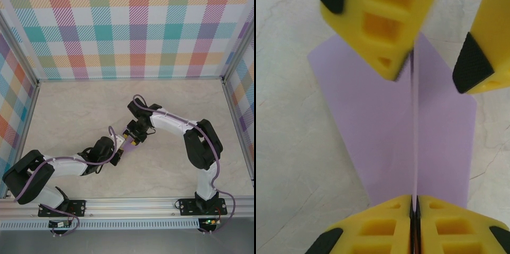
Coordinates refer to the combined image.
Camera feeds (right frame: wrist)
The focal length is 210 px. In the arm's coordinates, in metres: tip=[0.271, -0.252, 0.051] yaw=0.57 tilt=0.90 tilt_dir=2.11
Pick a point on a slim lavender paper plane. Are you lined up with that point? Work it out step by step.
Slim lavender paper plane: at (379, 127)
Spot straight below the gripper: (412, 211)
Error right in the picture ≈ -0.022 m
Error up in the picture ≈ 0.055 m
Picture right, in the arm's axes = (cos(yaw), sin(yaw)) = (cos(0.57), sin(0.57)) = (0.842, 0.540)
Picture up, in the arm's axes = (-sin(yaw), cos(yaw)) = (-0.540, 0.842)
Move = error right · picture right + error up · picture up = -0.022 · (0.842, 0.540) + 0.055 · (-0.540, 0.842) = (-0.048, 0.034) m
Goal = tip + move = (0.271, -0.252) + (-0.048, 0.034) = (0.223, -0.218) m
Length of the move = √((-0.048)² + 0.034²) = 0.059 m
Lined up (within 0.02 m)? 0.059 ≥ 0.02, so no
